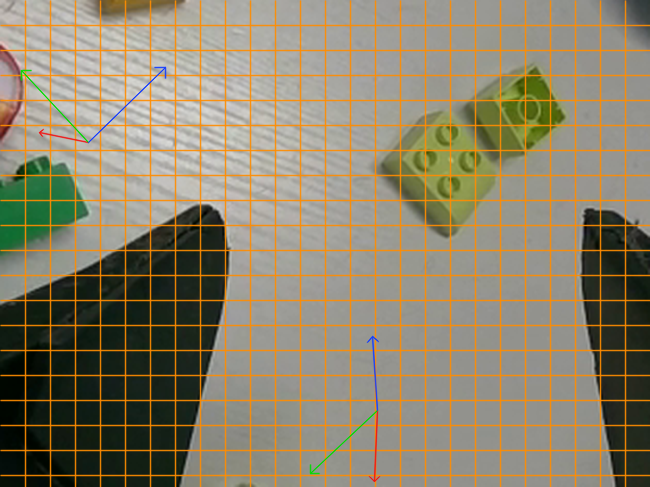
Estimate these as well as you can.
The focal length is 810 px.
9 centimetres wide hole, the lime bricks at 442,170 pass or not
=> yep
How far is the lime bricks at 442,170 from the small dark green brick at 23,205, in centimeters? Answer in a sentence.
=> It comes to 16.5 centimetres.
